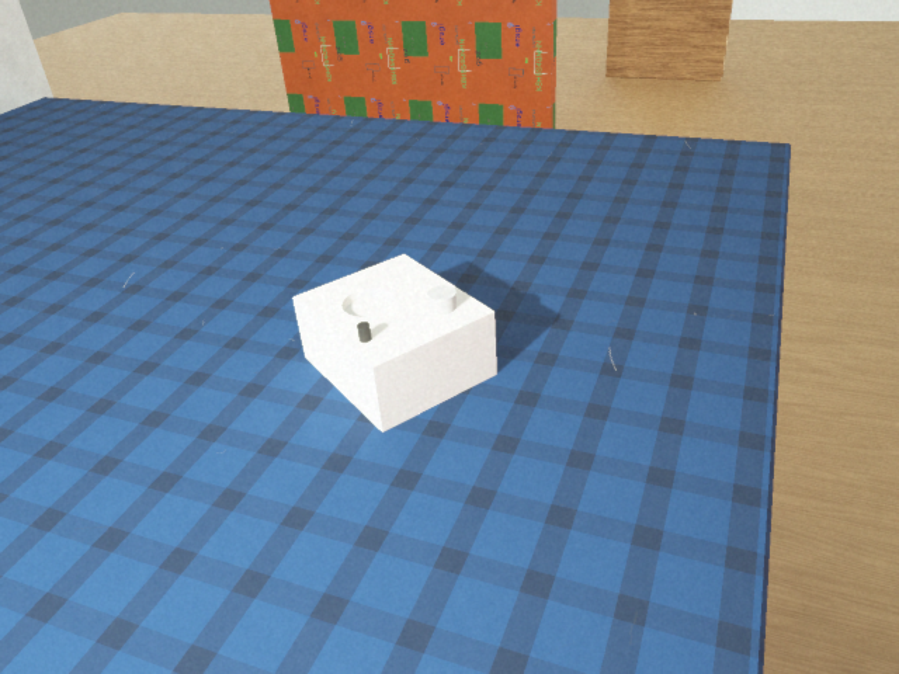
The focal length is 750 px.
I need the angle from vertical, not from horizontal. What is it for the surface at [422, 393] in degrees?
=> Roughly 0 deg.
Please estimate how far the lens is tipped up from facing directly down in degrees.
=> Roughly 56 deg.
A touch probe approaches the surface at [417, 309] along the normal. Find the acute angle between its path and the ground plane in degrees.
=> Roughly 90 deg.
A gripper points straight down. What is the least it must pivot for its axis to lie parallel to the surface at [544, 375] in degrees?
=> Roughly 90 deg.
